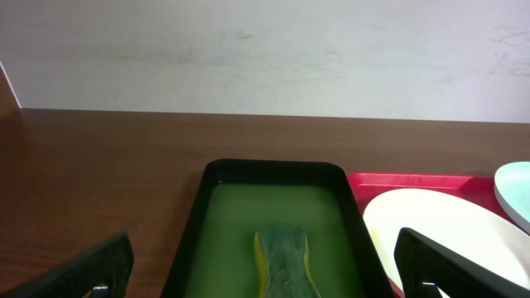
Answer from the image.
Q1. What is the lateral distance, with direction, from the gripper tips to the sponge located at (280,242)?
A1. Right: 0.6 in.

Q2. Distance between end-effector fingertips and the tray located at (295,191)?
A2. Approximately 11.4 in.

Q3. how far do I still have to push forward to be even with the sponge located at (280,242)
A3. Approximately 5.2 in.

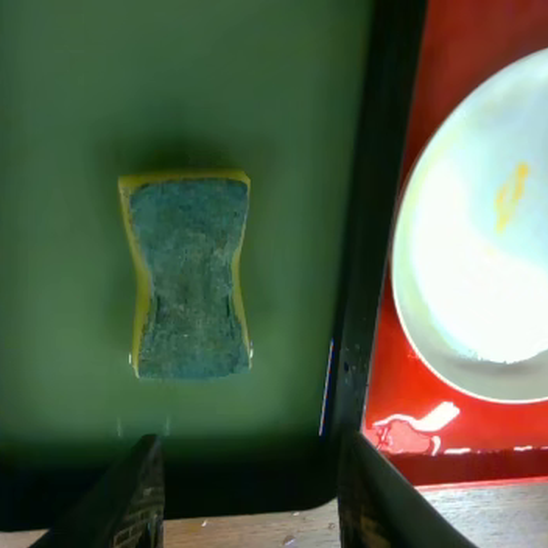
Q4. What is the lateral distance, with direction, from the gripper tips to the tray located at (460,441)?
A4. Right: 5.0 in.

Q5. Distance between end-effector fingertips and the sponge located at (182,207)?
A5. Approximately 5.3 in.

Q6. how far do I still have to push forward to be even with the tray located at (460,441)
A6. Approximately 6.5 in.

